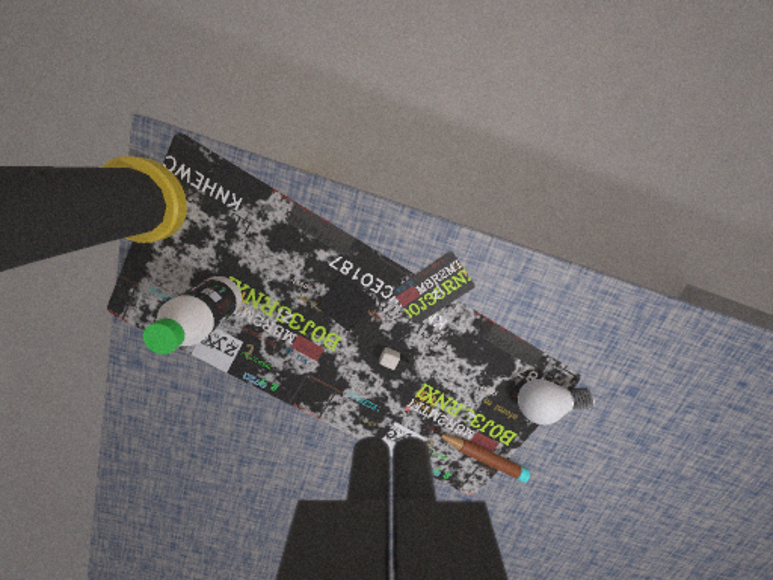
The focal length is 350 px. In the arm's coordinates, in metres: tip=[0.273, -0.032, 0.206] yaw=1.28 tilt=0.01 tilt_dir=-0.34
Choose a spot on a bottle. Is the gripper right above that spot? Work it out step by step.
Bottle: pixel (192, 314)
Going straight down, the gripper lands at: (391, 256)
Offset right in the image ≈ -0.189 m
Offset up in the image ≈ -0.036 m
Image right, in the arm's axes = (cos(yaw), sin(yaw)) = (cos(1.28), sin(1.28)) = (0.287, 0.958)
Image up, in the arm's axes = (-sin(yaw), cos(yaw)) = (-0.958, 0.287)
Move = offset right · image right + offset up · image up = -0.189 · (0.287, 0.958) + (-0.036) · (-0.958, 0.287) = (-0.020, -0.191) m
Target = tip + move = (0.273, -0.032) + (-0.020, -0.191) = (0.253, -0.223) m
Length of the move = √((-0.020)² + (-0.191)²) = 0.192 m
Lined up (within 0.02 m)? 0.192 ≥ 0.02, so no
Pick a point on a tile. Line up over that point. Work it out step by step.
Tile: pixel (346, 302)
Going straight down, the gripper lands at: (391, 256)
Offset right in the image ≈ -0.053 m
Offset up in the image ≈ -0.056 m
Image right, in the arm's axes = (cos(yaw), sin(yaw)) = (cos(1.28), sin(1.28)) = (0.287, 0.958)
Image up, in the arm's axes = (-sin(yaw), cos(yaw)) = (-0.958, 0.287)
Move = offset right · image right + offset up · image up = -0.053 · (0.287, 0.958) + (-0.056) · (-0.958, 0.287) = (0.038, -0.067) m
Target = tip + move = (0.273, -0.032) + (0.038, -0.067) = (0.311, -0.099) m
Length of the move = √(0.038² + (-0.067)²) = 0.077 m
Already lined up (within 0.02 m)? 0.077 ≥ 0.02, so no
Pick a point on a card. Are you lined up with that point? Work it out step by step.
Card: pixel (434, 287)
Going straight down, the gripper lands at: (391, 256)
Offset right in the image ≈ 0.051 m
Offset up in the image ≈ -0.038 m
Image right, in the arm's axes = (cos(yaw), sin(yaw)) = (cos(1.28), sin(1.28)) = (0.287, 0.958)
Image up, in the arm's axes = (-sin(yaw), cos(yaw)) = (-0.958, 0.287)
Move = offset right · image right + offset up · image up = 0.051 · (0.287, 0.958) + (-0.038) · (-0.958, 0.287) = (0.051, 0.038) m
Target = tip + move = (0.273, -0.032) + (0.051, 0.038) = (0.324, 0.006) m
Length of the move = √(0.051² + 0.038²) = 0.064 m
Lined up (within 0.02 m)? 0.064 ≥ 0.02, so no
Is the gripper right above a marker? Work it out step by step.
Marker: pixel (486, 456)
Going straight down, the gripper lands at: (391, 256)
Offset right in the image ≈ 0.129 m
Offset up in the image ≈ -0.273 m
Image right, in the arm's axes = (cos(yaw), sin(yaw)) = (cos(1.28), sin(1.28)) = (0.287, 0.958)
Image up, in the arm's axes = (-sin(yaw), cos(yaw)) = (-0.958, 0.287)
Move = offset right · image right + offset up · image up = 0.129 · (0.287, 0.958) + (-0.273) · (-0.958, 0.287) = (0.299, 0.045) m
Target = tip + move = (0.273, -0.032) + (0.299, 0.045) = (0.572, 0.013) m
Length of the move = √(0.299² + 0.045²) = 0.302 m
Lined up (within 0.02 m)? 0.302 ≥ 0.02, so no
